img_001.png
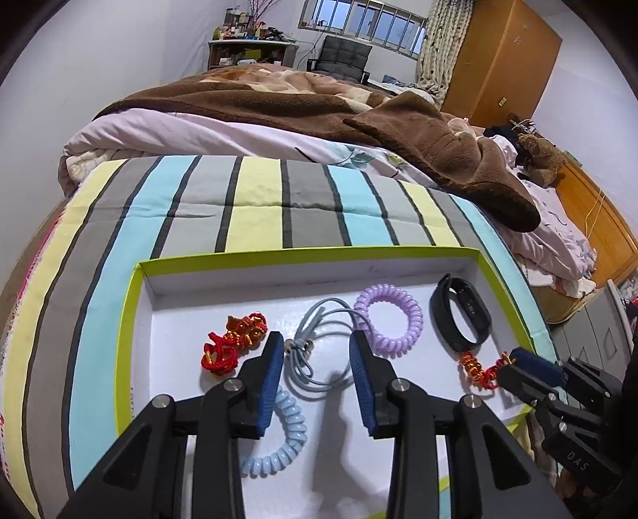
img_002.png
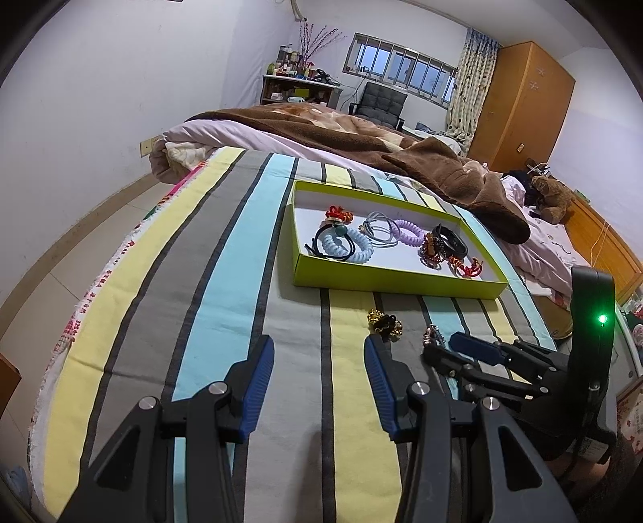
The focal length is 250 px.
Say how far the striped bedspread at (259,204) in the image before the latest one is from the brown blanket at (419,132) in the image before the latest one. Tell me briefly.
It's about 0.52 m.
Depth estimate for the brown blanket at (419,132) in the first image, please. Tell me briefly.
Approximately 0.50 m.
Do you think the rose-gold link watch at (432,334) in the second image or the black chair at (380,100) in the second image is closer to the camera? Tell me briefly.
It's the rose-gold link watch.
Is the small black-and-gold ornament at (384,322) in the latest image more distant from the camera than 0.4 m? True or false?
false
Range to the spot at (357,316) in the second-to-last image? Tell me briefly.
It's roughly 0.16 m from the lens.
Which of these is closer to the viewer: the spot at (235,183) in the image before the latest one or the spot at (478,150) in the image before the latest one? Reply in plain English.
The spot at (235,183) in the image before the latest one, I think.
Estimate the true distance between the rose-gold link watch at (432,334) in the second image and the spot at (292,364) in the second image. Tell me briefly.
The distance is about 0.13 m.
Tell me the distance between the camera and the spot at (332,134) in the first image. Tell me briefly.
Looks like 0.47 m.
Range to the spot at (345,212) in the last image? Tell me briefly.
Roughly 0.33 m from the viewpoint.
